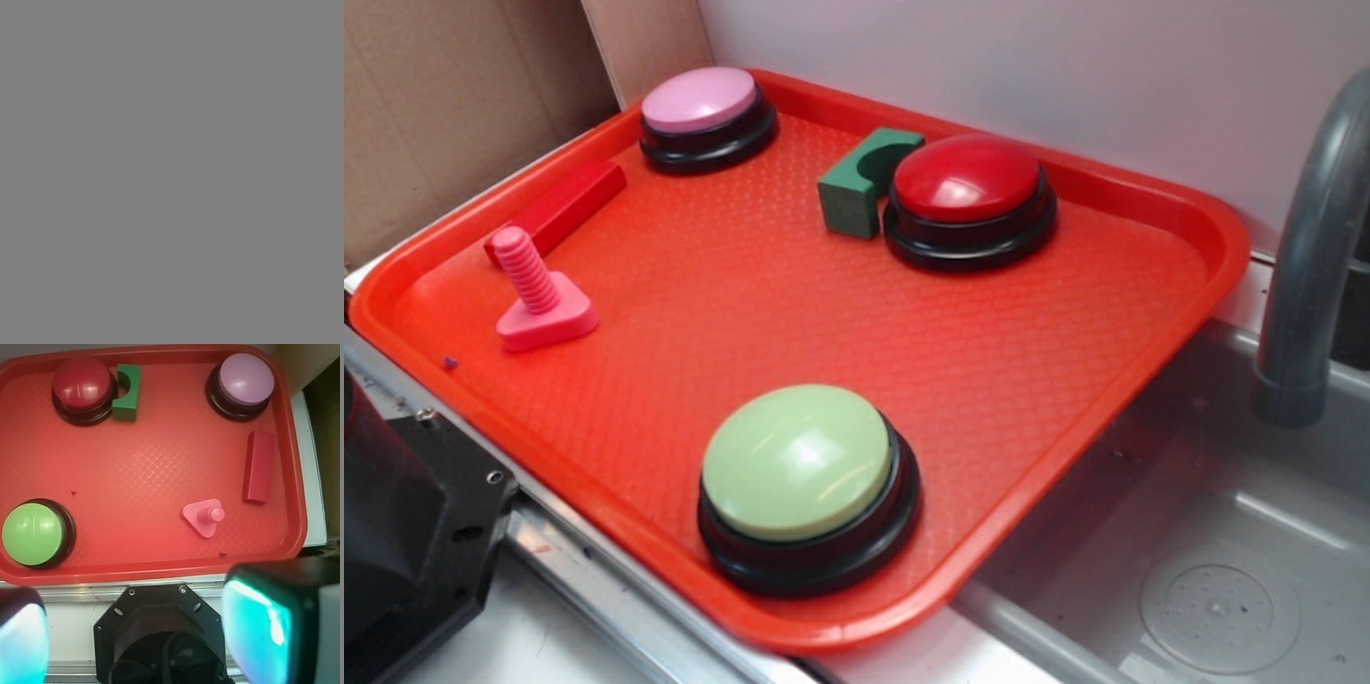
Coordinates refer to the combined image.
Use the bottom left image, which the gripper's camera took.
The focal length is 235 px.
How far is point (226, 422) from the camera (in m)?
0.30
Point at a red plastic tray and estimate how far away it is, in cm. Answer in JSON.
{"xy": [134, 479], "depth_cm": 29.9}
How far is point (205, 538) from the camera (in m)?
0.29
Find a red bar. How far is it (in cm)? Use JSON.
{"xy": [260, 466], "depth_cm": 28.7}
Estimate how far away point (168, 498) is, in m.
0.30
